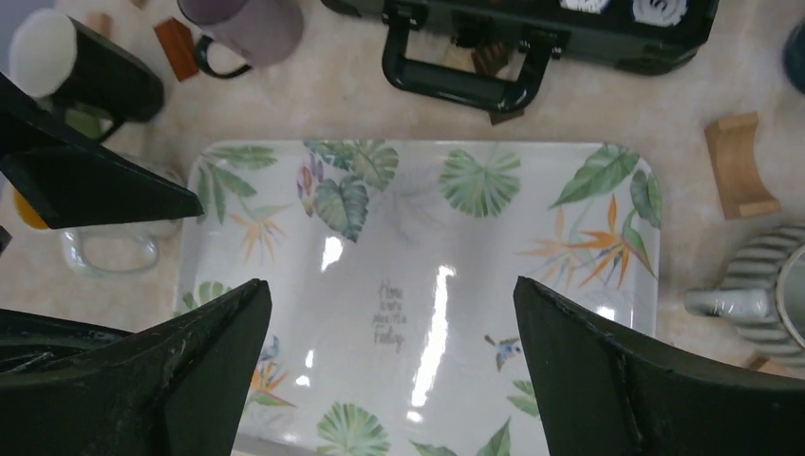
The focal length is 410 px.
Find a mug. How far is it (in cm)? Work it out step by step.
Location: (255, 26)
Edges: (199, 39), (300, 39)
Apparent size = 300 - 199 = 101 px
Actual size ≈ 9.9 cm
Distance from the camera = focal length × actual size / apparent size = 410 × 9.9 / 101 = 40.2 cm
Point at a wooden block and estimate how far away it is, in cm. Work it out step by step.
Location: (747, 199)
Edges: (729, 116), (753, 215)
Apparent size = √((753 - 729)² + (215 - 116)²) = 102 px
Actual size ≈ 7.5 cm
Distance from the camera = focal length × actual size / apparent size = 410 × 7.5 / 102 = 30.1 cm
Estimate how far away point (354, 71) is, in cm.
41.6
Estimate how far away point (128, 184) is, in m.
0.205
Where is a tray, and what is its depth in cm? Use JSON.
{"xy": [389, 232], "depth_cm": 38.2}
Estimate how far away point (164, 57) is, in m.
0.484
